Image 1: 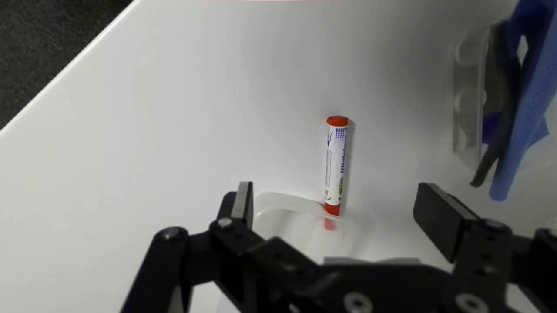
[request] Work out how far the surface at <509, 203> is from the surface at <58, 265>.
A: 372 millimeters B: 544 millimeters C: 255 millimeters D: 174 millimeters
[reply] B
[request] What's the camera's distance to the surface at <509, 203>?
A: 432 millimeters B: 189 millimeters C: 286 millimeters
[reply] A
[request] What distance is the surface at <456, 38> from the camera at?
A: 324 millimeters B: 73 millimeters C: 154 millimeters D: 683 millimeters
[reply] A
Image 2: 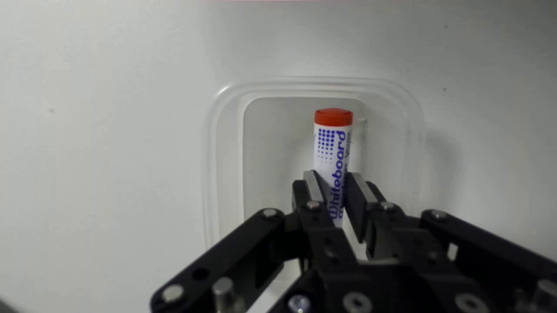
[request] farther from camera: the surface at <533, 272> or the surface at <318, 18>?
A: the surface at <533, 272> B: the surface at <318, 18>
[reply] B
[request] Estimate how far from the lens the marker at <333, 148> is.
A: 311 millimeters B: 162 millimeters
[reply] B
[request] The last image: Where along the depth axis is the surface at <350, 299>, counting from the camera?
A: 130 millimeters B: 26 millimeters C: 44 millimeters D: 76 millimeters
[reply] D
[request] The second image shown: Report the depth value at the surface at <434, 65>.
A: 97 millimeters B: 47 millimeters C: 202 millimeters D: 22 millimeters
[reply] C
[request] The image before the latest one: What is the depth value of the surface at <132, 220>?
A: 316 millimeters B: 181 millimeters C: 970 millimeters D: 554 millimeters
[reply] A
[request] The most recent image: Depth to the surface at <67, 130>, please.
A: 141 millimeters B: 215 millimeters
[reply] B
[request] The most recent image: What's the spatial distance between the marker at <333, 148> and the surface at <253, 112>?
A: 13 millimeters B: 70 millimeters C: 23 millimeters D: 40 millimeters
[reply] B
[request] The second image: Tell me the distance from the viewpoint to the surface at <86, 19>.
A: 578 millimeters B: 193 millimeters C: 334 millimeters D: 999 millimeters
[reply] B
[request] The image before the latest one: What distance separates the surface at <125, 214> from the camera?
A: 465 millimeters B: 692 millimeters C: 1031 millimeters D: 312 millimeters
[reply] D
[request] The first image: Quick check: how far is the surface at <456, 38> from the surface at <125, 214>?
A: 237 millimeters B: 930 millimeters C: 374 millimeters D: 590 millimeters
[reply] C
